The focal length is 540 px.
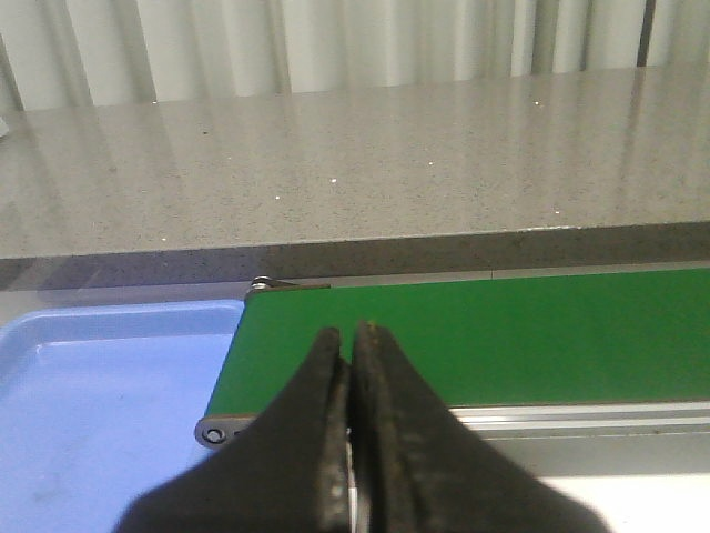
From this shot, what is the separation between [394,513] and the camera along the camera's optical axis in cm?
7.0

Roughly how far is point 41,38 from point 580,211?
106.6 centimetres

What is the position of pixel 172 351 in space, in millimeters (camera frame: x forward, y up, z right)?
(547, -110, -184)

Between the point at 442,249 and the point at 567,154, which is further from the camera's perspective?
the point at 567,154

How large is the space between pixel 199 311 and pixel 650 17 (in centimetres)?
97.8

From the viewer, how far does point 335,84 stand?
3.615ft

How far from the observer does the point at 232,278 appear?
0.55m

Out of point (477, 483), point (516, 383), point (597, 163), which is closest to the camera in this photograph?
point (477, 483)

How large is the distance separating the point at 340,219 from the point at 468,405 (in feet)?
0.86

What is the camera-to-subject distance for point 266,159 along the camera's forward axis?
762mm

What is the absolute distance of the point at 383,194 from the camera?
616 millimetres

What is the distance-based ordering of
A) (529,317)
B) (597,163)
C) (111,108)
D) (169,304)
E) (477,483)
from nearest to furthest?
(477,483)
(529,317)
(169,304)
(597,163)
(111,108)

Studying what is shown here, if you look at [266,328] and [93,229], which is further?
[93,229]

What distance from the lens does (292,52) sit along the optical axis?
1073 mm

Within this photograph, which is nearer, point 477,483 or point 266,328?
point 477,483

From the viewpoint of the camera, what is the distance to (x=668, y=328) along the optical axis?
407 mm

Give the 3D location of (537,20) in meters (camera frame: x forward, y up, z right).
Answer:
(1.039, 0.419, 0.344)

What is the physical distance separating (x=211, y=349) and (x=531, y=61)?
854 millimetres

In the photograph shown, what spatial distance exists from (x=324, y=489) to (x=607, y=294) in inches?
17.23

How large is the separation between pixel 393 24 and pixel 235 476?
108.3cm

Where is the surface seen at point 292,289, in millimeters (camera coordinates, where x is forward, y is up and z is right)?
(501, -44, -59)

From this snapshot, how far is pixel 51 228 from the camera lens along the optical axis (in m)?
0.61

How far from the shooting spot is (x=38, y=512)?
393 mm
